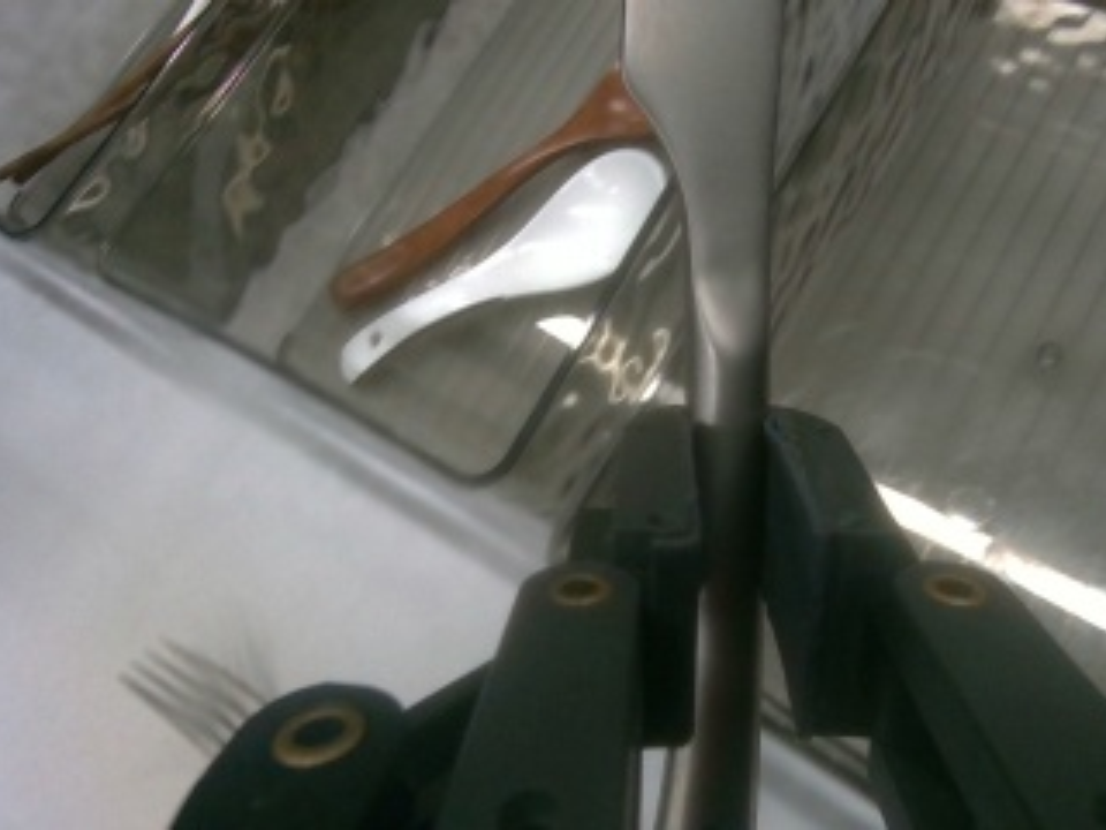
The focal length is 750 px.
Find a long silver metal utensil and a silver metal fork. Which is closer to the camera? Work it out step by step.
Long silver metal utensil: pixel (703, 43), depth ≈ 8.8 cm
Silver metal fork: pixel (184, 683), depth ≈ 25.6 cm
Comparison: 8.8 < 25.6
Closer: long silver metal utensil
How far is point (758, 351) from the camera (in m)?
0.08
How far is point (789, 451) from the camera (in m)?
0.08
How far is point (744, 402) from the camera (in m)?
0.08
